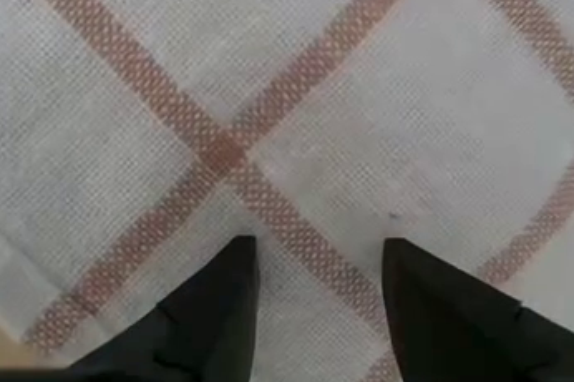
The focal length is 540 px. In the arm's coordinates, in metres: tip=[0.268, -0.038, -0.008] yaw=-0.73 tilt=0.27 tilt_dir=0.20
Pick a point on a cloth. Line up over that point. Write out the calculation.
Cloth: pixel (97, 70)
Going straight down, the gripper lands at: (322, 264)
Offset right in the image: about -0.044 m
Offset up in the image: about 0.040 m
Image right, in the arm's axes = (cos(yaw), sin(yaw)) = (cos(-0.73), sin(-0.73)) = (0.745, -0.667)
Image up, in the arm's axes = (-sin(yaw), cos(yaw)) = (0.667, 0.745)
Move = offset right * image right + offset up * image up = -0.044 * (0.745, -0.667) + 0.040 * (0.667, 0.745) = (-0.006, 0.059) m
Goal = tip + move = (0.268, -0.038) + (-0.006, 0.059) = (0.262, 0.021) m
Length of the move = sqrt((-0.006)^2 + 0.059^2) = 0.059 m
Lined up before moving (within 0.02 m)? 0.059 >= 0.02, so no
